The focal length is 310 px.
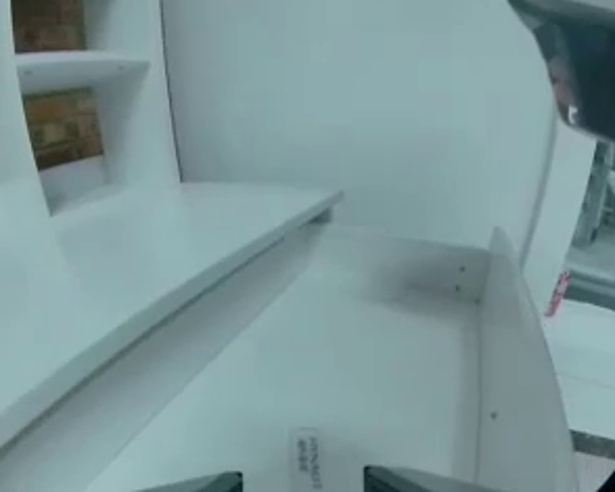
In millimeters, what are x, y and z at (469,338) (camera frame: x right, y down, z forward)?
(215, 113, 379)

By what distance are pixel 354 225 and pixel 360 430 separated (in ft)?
2.211

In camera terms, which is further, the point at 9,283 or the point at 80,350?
the point at 9,283

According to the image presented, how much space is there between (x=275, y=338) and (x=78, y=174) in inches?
25.25

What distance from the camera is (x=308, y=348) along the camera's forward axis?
349 mm

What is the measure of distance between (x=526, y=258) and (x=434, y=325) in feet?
1.534

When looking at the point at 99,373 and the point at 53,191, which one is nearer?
the point at 99,373

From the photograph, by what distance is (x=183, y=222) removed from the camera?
1.205ft

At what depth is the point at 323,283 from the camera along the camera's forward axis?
1.630ft

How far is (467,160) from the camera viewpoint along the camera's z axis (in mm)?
713

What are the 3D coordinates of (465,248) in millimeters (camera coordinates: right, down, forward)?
(235, -4, 454)

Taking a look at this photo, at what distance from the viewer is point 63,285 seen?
0.713 ft

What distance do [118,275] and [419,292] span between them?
1.369 ft

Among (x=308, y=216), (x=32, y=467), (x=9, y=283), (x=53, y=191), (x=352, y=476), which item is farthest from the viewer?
(x=53, y=191)

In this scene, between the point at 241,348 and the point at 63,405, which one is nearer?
the point at 63,405

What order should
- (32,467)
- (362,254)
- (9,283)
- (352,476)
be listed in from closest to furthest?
1. (32,467)
2. (352,476)
3. (9,283)
4. (362,254)

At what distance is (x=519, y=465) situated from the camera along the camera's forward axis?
0.130 metres

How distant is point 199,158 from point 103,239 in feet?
2.478

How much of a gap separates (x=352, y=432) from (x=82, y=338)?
0.742 ft

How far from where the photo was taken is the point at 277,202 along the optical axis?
1.511 feet

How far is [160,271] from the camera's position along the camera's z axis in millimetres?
238

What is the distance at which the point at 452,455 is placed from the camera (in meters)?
0.221

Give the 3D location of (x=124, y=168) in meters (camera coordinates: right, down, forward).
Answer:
(-0.419, -0.196, 0.685)
